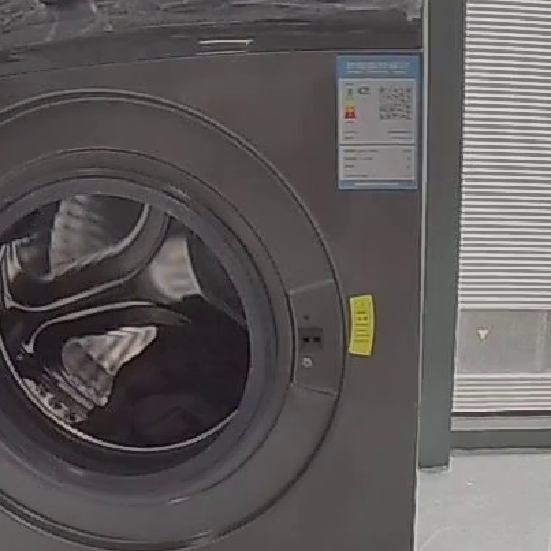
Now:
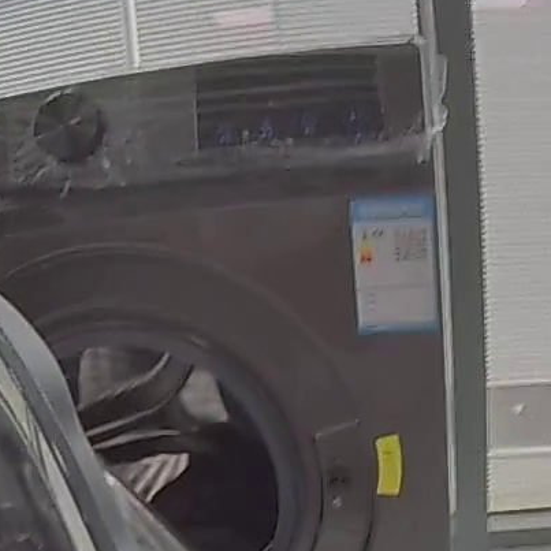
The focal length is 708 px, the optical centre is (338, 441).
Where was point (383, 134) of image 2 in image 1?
out of view
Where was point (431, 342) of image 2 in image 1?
[409, 206]
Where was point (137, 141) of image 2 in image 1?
out of view
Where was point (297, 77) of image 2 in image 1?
out of view
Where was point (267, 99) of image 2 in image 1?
out of view
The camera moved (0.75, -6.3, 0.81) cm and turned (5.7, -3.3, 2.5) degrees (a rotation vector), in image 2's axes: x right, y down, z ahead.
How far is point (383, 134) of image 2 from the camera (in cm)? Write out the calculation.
In image 1: out of view, so can't triangulate
Estimated depth ≈ 52.5 cm
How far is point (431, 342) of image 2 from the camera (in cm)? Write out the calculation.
In image 1: (409, 206)
Lens distortion: too large to triangulate
Estimated depth ≈ 58.7 cm
